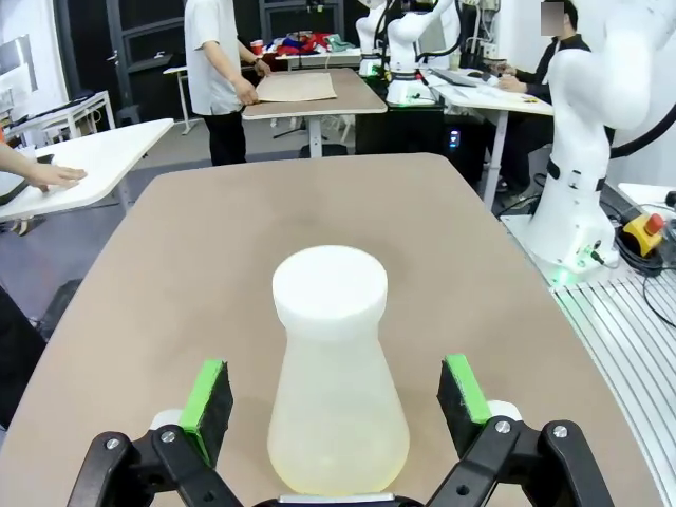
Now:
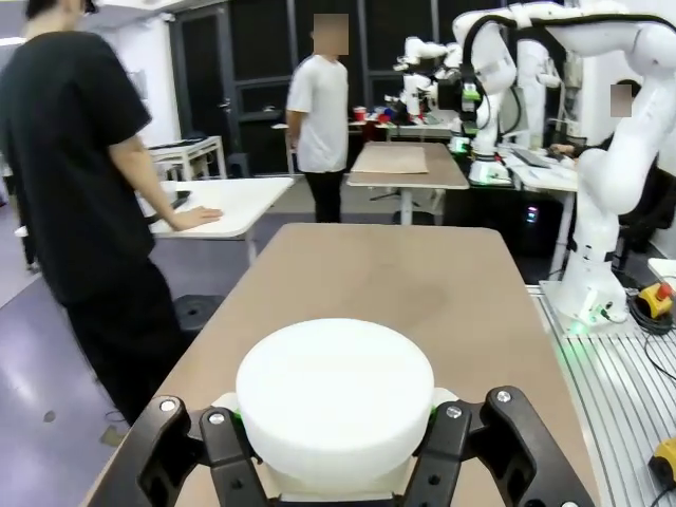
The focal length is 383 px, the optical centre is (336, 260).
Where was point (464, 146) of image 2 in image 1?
[375, 68]
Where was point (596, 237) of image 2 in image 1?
[584, 159]
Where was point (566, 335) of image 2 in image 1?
[553, 288]
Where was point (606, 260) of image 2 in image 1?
[598, 189]
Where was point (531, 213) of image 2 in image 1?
[453, 137]
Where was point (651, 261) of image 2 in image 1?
[622, 187]
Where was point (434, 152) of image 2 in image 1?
[342, 77]
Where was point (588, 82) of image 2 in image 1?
[506, 5]
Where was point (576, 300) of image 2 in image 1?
[560, 241]
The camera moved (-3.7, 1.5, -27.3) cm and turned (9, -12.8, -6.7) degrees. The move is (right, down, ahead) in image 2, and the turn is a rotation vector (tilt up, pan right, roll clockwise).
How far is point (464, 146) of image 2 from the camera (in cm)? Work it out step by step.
Same point in image 1: (375, 68)
Lens distortion: too large to triangulate
Depth ≈ 245.9 cm
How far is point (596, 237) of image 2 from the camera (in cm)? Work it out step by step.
Same point in image 1: (584, 159)
Lens distortion: too large to triangulate
Depth ≈ 71.0 cm
